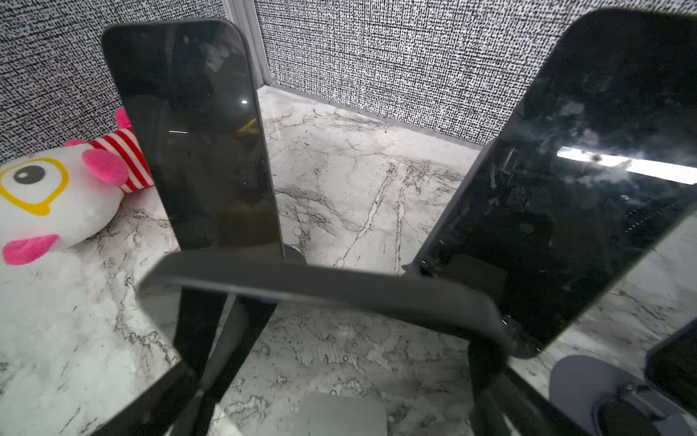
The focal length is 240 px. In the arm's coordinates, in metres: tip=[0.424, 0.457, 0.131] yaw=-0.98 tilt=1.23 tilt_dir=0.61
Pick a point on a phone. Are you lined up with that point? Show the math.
Phone: pixel (177, 64)
Spot straight below the gripper: (335, 348)
Offset right in the image ≈ -0.076 m
Offset up in the image ≈ 0.106 m
Image right, in the arm's axes = (cos(yaw), sin(yaw)) = (cos(-0.98), sin(-0.98)) = (0.557, -0.830)
Image up, in the arm's axes = (-sin(yaw), cos(yaw)) = (0.830, 0.557)
Move = offset right · image right + offset up · image up = -0.076 · (0.557, -0.830) + 0.106 · (0.830, 0.557) = (0.046, 0.122) m
Goal = tip + move = (0.424, 0.457) + (0.046, 0.122) = (0.470, 0.579) m
Distance to move = √(0.046² + 0.122²) = 0.130 m
Lined up (within 0.02 m)? 0.130 ≥ 0.02, so no
